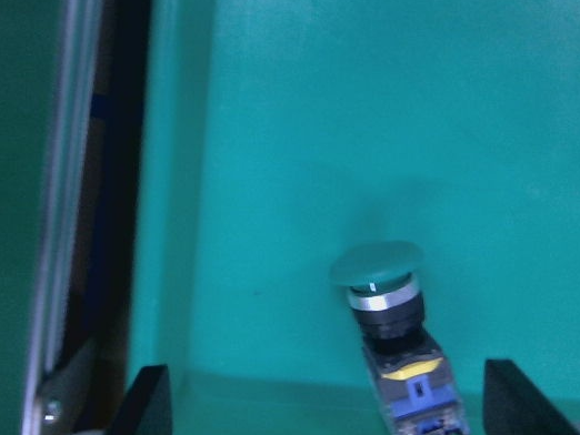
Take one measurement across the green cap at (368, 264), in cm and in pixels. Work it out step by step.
Physical size ≈ 3.9 cm
Edge pixels: (331, 269), (423, 258)
Size in pixels = √((423 - 331)² + (269 - 258)²) = 93 px
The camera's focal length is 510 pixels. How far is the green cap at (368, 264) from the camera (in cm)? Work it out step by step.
Depth = focal length · physical size / size in pixels = 510 · 3.9 / 93 = 21.4 cm
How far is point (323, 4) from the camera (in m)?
0.22
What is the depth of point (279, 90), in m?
0.22
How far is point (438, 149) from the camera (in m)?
0.23
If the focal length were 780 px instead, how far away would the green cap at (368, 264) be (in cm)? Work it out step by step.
Depth = focal length · physical size / size in pixels = 780 · 3.9 / 93 = 32.7 cm
